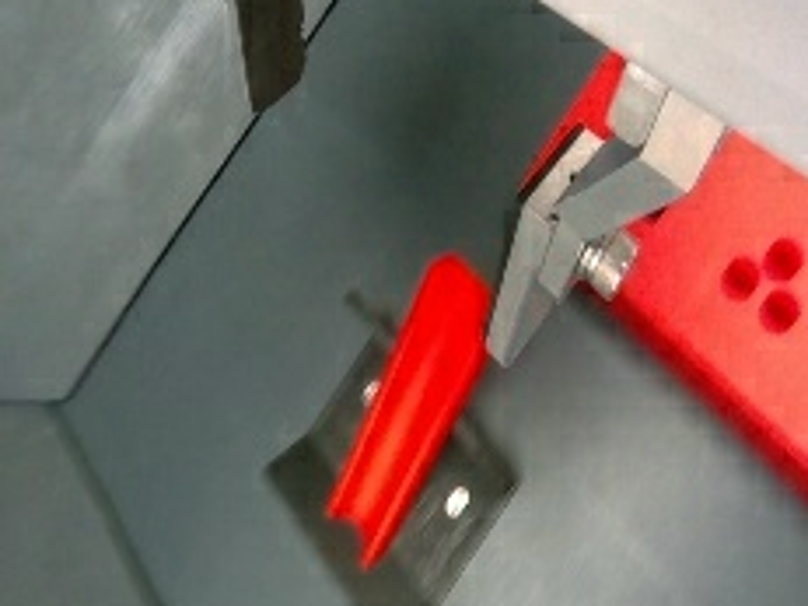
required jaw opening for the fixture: 47 mm
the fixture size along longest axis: 152 mm
